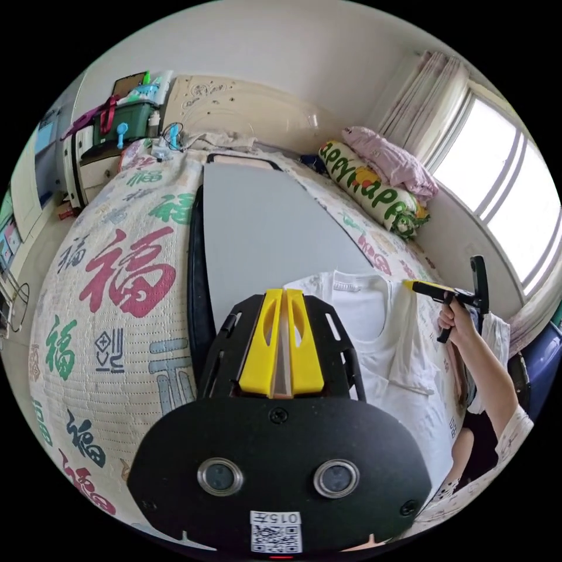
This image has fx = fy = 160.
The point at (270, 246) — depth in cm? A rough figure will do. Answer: It's roughly 35 centimetres from the lens.
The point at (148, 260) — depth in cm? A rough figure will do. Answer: It's roughly 25 centimetres from the lens.
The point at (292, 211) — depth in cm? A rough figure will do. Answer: It's roughly 49 centimetres from the lens.
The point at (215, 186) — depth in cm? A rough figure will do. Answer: It's roughly 45 centimetres from the lens.
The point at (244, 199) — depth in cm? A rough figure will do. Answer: It's roughly 44 centimetres from the lens.
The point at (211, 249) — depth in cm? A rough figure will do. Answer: It's roughly 29 centimetres from the lens.
